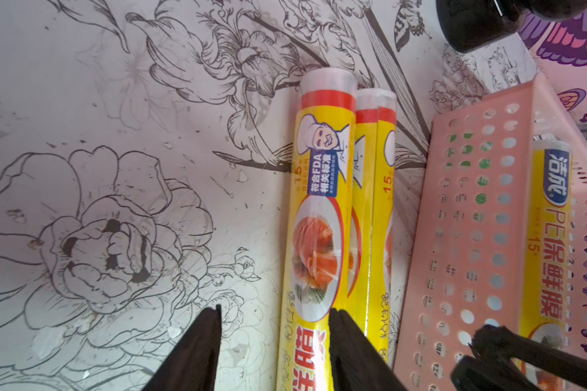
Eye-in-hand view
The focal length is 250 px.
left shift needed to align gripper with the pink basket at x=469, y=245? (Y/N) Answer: N
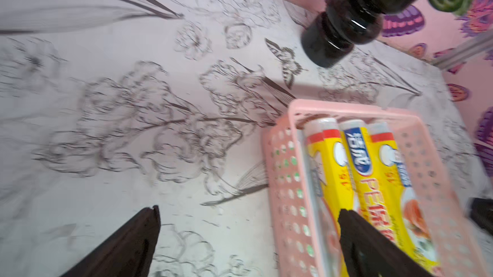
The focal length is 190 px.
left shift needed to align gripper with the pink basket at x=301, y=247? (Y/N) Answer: N
